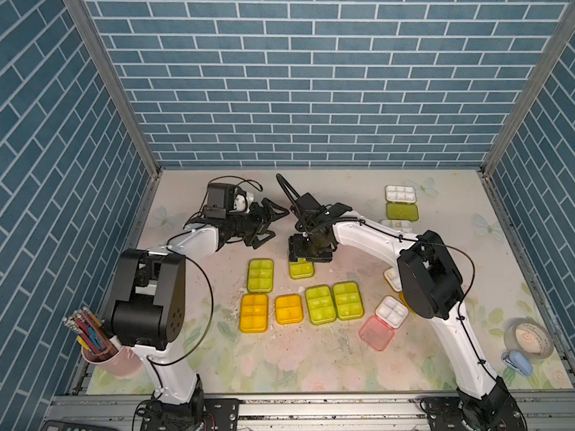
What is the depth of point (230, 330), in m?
0.88
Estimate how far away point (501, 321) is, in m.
0.90
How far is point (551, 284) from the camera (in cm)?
96.0
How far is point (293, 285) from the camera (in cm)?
95.7
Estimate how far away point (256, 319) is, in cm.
88.7
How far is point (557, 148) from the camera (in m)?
0.94
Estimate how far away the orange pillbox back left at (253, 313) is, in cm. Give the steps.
Actual size ≈ 9.4 cm
Edges: (253, 294), (253, 332)
Apparent size = 332 - 294 = 38 px
Focal length ≈ 350 px
Distance = focal length × actual size / apparent size = 350 × 9.4 / 38 = 86.6 cm
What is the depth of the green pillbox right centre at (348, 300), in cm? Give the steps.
Actual size ≈ 9.7 cm
Edges: (345, 281), (351, 318)
Apparent size = √((351 - 345)² + (318 - 281)²) = 37 px
Distance = focal length × actual size / apparent size = 350 × 9.7 / 37 = 91.8 cm
